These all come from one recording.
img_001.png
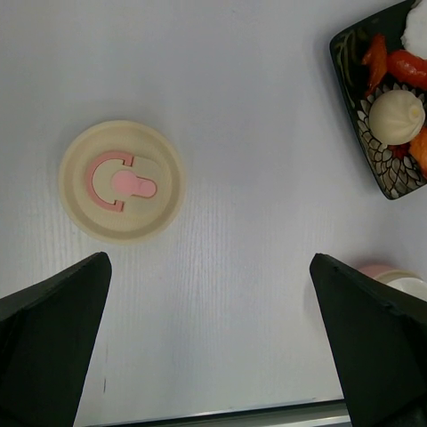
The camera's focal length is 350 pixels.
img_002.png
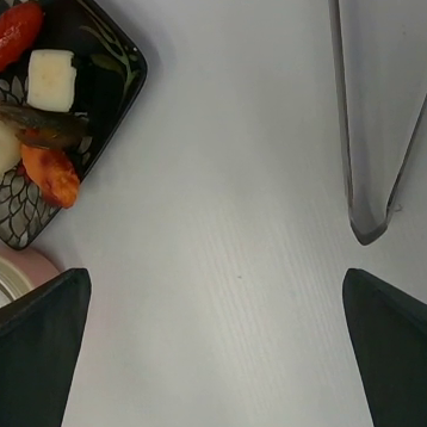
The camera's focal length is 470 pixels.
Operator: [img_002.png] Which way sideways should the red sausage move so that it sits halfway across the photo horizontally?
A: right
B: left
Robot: A
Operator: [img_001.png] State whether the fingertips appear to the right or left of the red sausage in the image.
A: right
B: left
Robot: B
